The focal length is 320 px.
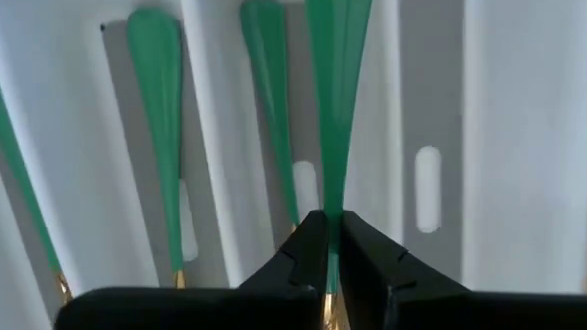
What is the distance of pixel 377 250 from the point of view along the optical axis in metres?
0.074

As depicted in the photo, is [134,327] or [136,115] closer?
[134,327]

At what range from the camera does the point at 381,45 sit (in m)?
0.135

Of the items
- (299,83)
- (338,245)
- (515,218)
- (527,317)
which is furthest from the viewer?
(515,218)

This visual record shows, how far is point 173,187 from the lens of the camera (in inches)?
5.73

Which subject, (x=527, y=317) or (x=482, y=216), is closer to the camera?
(x=527, y=317)

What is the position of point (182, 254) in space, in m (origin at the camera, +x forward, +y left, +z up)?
(0.155, 0.054, -0.043)

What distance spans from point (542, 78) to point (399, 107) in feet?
0.210

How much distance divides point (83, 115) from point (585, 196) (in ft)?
0.761

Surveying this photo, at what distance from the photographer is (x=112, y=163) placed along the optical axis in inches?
5.58

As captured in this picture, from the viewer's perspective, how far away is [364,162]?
0.145 meters

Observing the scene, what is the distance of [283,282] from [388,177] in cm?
9.9

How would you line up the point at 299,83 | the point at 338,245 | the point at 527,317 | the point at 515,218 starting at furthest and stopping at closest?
the point at 515,218 → the point at 299,83 → the point at 338,245 → the point at 527,317

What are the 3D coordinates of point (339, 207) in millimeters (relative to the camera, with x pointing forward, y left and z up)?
(108, -15, -14)

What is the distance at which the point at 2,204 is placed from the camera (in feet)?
0.484

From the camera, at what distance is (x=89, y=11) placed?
12.7 cm

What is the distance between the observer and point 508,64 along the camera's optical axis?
139 millimetres

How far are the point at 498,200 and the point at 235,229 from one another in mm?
124

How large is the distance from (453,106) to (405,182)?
0.039 m

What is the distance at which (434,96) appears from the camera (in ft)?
0.461

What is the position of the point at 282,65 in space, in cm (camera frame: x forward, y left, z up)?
(13.1, 0.4, 4.0)

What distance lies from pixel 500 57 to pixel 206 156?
0.439 feet
